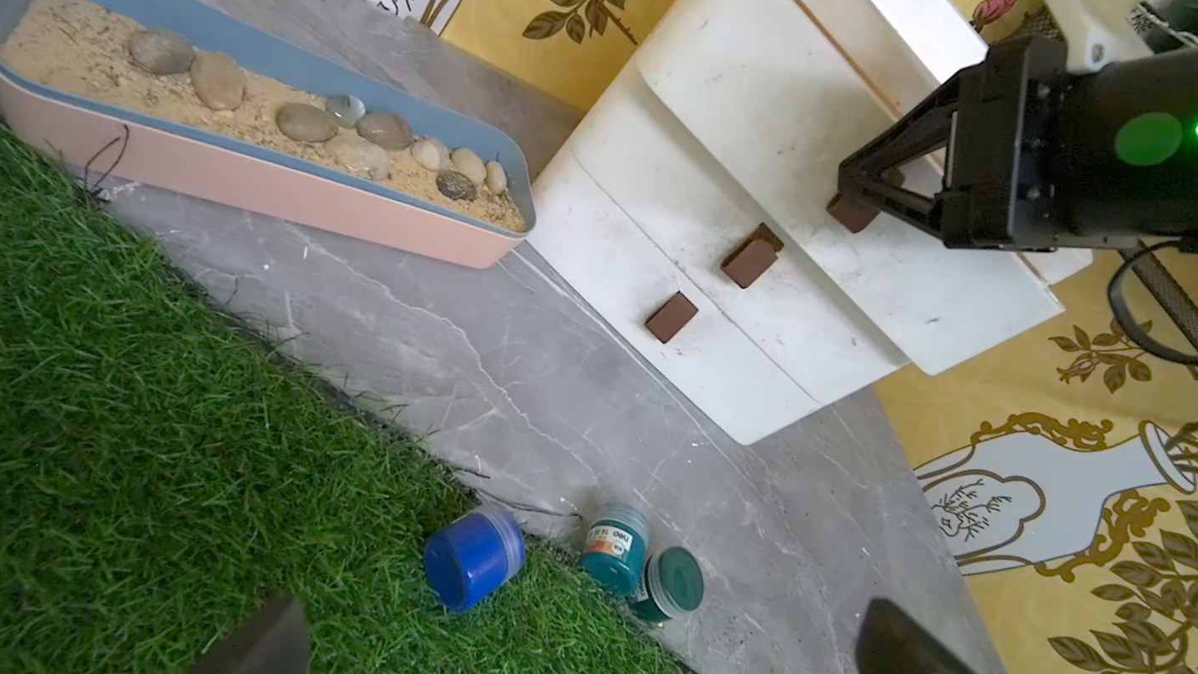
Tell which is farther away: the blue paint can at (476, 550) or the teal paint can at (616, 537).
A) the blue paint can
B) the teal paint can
B

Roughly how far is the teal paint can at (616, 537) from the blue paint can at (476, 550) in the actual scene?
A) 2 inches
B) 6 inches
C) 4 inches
C

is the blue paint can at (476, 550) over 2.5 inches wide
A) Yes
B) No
B

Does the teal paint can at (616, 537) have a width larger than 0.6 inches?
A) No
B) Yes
B

